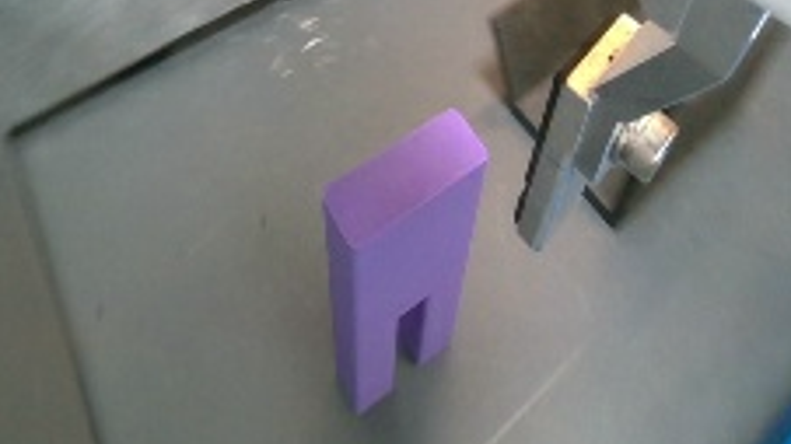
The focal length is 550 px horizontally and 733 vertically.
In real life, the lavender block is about 0.103 metres long.
